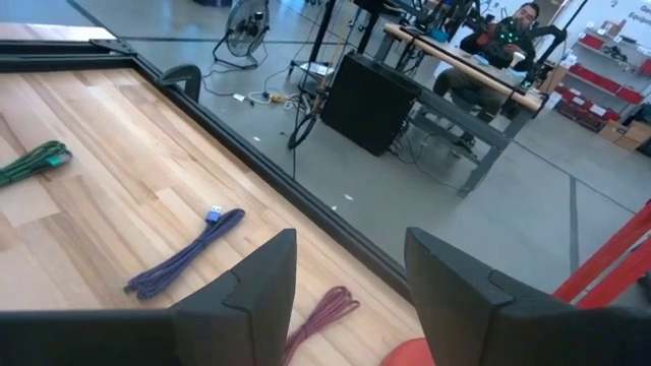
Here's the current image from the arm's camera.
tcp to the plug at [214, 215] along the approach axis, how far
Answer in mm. About 293mm, forward only.
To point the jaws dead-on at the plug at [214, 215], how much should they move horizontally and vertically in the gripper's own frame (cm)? The gripper should go 15.2cm left and 13.1cm down.
